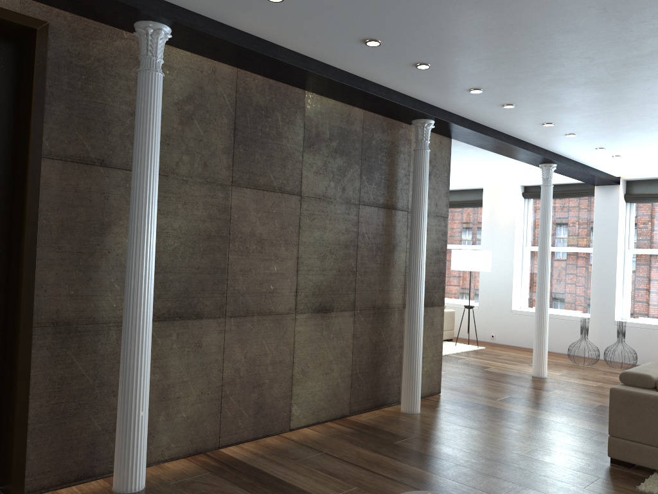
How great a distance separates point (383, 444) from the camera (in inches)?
181

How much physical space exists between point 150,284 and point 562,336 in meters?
8.28

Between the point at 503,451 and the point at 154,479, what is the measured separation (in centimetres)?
268

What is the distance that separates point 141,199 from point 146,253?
0.34m

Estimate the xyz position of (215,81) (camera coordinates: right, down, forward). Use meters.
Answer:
(-0.84, -1.23, 4.22)

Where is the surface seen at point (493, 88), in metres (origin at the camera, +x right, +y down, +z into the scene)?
(1.41, -1.35, 4.87)

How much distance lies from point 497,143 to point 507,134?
0.47 ft

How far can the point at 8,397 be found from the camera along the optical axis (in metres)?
3.40

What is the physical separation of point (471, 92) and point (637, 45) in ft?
4.69

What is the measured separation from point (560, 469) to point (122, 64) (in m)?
4.21

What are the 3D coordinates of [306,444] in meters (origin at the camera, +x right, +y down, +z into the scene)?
(-0.18, 1.57, 4.53)

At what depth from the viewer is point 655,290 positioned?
922 centimetres

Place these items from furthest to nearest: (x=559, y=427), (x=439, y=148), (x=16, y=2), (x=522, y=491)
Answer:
(x=439, y=148)
(x=559, y=427)
(x=522, y=491)
(x=16, y=2)

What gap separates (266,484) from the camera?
3.72 metres

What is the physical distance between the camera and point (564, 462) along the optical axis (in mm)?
4382

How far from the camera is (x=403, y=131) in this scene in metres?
5.87

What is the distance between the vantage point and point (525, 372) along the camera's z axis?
7991mm

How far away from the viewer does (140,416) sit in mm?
3516

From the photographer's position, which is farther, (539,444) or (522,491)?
(539,444)

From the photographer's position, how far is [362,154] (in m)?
5.42

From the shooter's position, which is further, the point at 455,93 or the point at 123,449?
the point at 455,93

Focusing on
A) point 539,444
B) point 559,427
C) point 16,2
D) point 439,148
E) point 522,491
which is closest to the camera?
point 16,2

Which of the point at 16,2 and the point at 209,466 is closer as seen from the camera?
the point at 16,2
